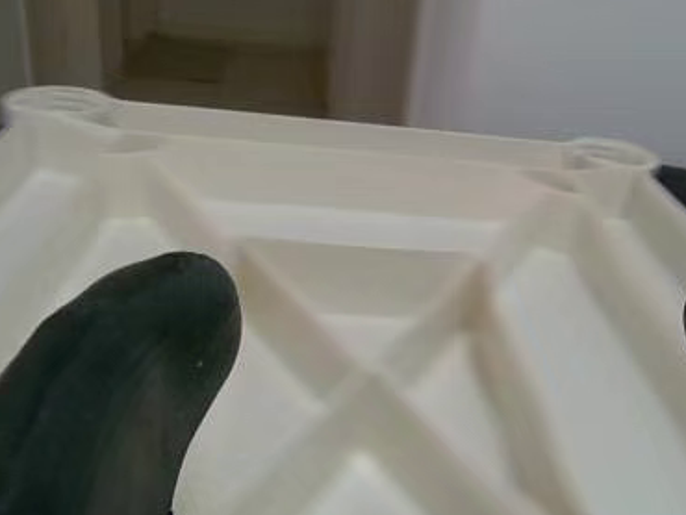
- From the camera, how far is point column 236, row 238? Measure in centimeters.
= 32.2
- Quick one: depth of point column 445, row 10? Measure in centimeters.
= 58.5
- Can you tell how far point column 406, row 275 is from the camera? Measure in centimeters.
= 29.1
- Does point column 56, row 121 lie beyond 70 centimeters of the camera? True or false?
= False.
